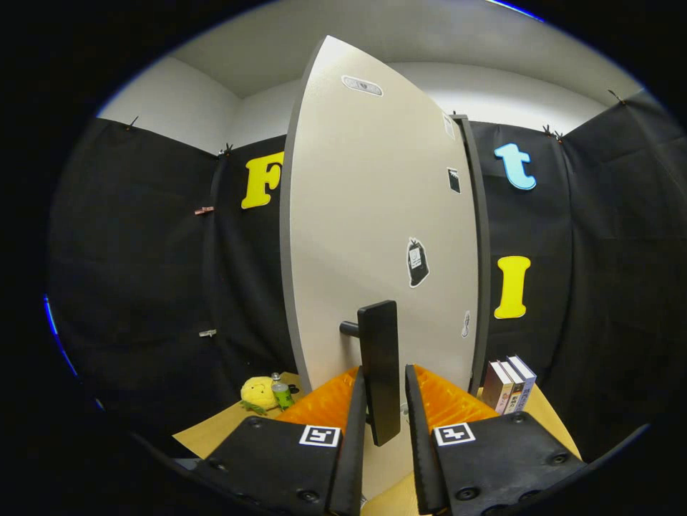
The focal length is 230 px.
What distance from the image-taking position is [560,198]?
0.863ft

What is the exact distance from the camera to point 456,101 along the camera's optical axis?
34.2cm

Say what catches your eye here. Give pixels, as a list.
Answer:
- cabinet door [368,215]
- black handle [380,368]
- green-labelled bottle [281,391]
- tan worktop [217,429]

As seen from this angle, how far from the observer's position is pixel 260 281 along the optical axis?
0.48 metres

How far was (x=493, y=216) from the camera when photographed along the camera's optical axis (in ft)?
1.04

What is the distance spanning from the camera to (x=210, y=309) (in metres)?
0.53

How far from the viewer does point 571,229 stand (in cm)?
25.7

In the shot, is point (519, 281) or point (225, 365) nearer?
point (519, 281)

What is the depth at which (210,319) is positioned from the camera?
530 millimetres

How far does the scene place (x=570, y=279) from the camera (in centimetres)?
26.1

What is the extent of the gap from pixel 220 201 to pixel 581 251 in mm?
796

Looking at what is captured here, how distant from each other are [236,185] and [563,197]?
69.9cm

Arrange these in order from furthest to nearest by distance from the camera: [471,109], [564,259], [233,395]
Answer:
[233,395], [471,109], [564,259]

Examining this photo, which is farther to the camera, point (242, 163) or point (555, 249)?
point (242, 163)

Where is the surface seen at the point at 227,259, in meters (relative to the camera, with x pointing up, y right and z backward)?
(0.000, -0.279, -0.515)

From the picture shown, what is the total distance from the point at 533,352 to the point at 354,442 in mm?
435

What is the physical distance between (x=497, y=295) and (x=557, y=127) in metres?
0.45

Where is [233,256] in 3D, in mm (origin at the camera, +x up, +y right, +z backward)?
(5, -257, -504)
